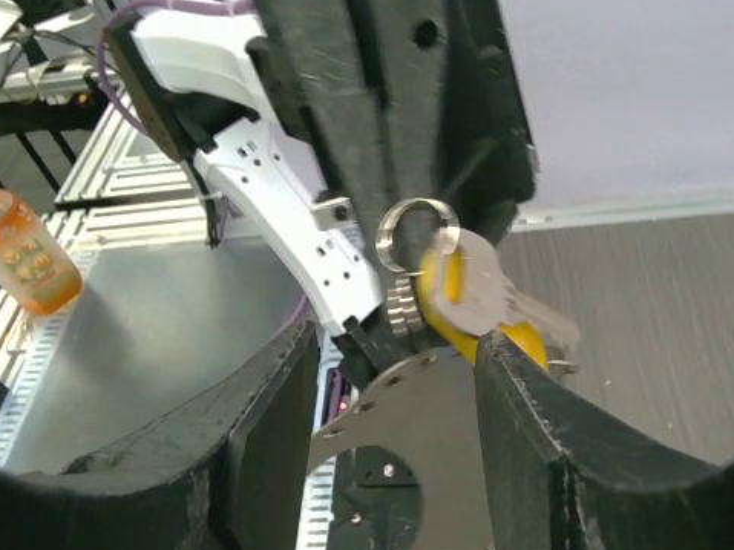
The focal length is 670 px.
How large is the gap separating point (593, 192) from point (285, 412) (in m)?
0.826

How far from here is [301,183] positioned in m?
0.562

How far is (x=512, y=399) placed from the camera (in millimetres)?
99

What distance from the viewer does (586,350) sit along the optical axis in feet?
2.212

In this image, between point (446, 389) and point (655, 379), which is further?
point (655, 379)

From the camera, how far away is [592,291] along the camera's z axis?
2.358 feet

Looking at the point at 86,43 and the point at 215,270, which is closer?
the point at 86,43

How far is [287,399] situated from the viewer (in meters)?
0.111

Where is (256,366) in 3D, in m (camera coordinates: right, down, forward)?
(-0.019, 0.016, 0.119)

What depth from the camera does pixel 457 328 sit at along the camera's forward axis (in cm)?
14.8

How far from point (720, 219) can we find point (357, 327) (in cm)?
47.5

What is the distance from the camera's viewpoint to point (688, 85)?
28.77 inches

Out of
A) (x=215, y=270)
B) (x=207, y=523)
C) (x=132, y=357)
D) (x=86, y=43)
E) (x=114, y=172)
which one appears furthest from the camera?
(x=114, y=172)

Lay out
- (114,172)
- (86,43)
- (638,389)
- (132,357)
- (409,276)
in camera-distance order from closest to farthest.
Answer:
(409,276) < (638,389) < (86,43) < (132,357) < (114,172)

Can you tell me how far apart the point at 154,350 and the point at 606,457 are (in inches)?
30.34

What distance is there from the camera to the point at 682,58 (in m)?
0.708

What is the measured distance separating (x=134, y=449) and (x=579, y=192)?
33.67 inches

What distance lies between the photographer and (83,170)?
3.523ft

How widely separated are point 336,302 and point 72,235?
56.8cm

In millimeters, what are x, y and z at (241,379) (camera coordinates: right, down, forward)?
(-21, 17, 112)

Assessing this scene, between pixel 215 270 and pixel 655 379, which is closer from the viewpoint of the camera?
pixel 655 379

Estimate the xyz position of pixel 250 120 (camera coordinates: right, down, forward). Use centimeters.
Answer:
(-9.4, -12.7, 54.6)

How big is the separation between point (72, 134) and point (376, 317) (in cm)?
134.2
